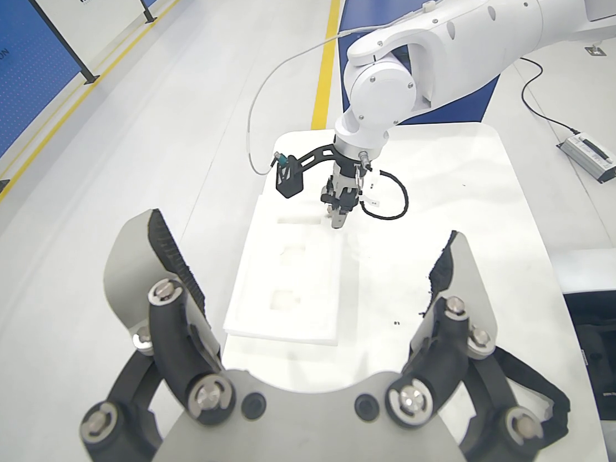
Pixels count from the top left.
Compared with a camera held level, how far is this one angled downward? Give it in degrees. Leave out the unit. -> 57
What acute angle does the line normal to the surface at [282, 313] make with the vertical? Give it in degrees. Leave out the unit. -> 5
